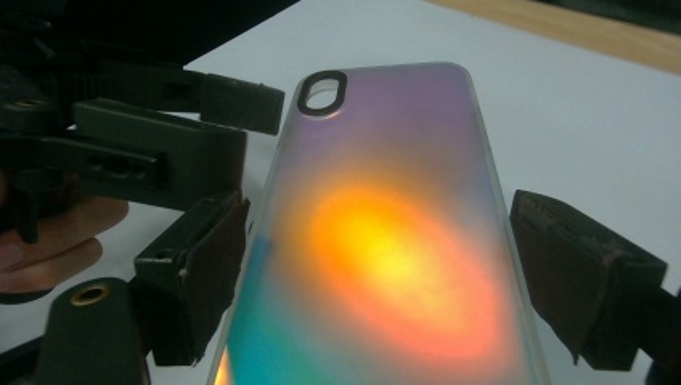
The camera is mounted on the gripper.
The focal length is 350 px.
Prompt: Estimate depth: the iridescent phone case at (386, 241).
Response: Maybe 8 centimetres.

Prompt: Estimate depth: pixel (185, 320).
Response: Maybe 7 centimetres.

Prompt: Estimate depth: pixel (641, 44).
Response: Maybe 33 centimetres.

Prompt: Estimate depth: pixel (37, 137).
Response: Maybe 9 centimetres.

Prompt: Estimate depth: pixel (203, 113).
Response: Maybe 17 centimetres.

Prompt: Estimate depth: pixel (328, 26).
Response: Maybe 40 centimetres.

